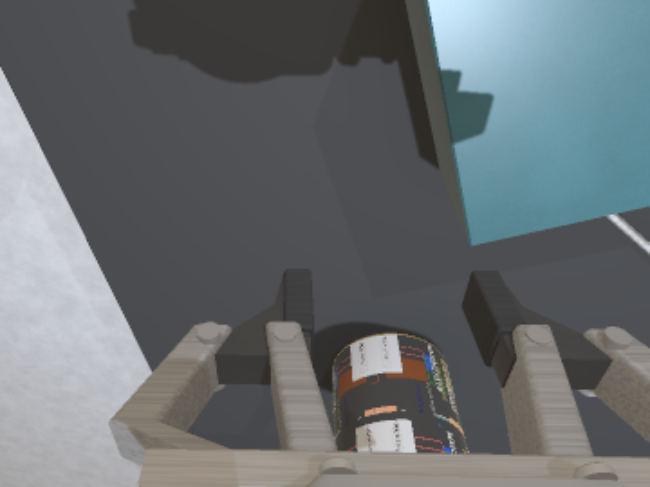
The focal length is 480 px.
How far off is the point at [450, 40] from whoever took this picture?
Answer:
5.6 inches.
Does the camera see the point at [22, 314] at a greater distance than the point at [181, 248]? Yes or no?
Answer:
Yes.
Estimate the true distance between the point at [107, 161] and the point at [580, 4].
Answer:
8.0 inches.
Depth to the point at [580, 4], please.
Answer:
5.4 inches.
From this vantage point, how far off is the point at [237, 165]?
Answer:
9.2 inches.
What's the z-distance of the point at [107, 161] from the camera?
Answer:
9.1 inches.
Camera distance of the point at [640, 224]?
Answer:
10.2 inches.
